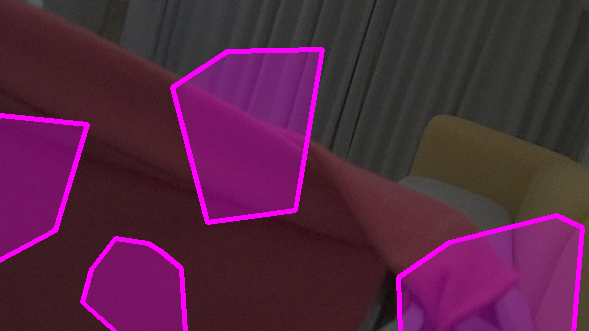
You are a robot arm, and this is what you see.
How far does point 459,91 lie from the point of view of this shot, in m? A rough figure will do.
3.4

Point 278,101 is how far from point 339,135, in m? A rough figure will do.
0.5

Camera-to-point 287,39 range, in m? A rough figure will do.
3.7

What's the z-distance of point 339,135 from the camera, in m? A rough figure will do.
3.6

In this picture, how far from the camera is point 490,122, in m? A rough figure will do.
3.3

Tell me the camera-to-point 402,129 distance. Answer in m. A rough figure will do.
3.5

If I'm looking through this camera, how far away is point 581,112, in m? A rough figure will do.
3.1

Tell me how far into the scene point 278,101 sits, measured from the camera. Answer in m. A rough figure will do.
3.8

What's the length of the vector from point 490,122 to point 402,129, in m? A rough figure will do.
0.6

